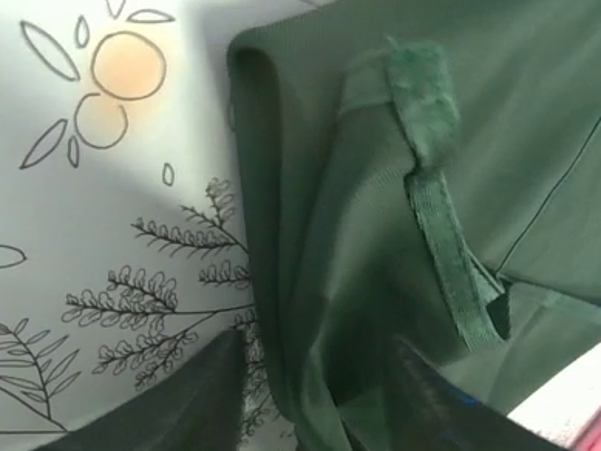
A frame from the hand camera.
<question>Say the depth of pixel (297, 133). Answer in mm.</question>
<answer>118</answer>
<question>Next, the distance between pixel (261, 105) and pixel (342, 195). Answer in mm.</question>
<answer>25</answer>
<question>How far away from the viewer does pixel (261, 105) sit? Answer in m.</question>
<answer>0.116</answer>
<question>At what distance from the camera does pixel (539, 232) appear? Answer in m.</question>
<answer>0.227</answer>
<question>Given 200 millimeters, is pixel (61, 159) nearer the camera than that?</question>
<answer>Yes.</answer>
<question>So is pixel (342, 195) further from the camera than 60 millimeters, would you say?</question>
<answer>Yes.</answer>
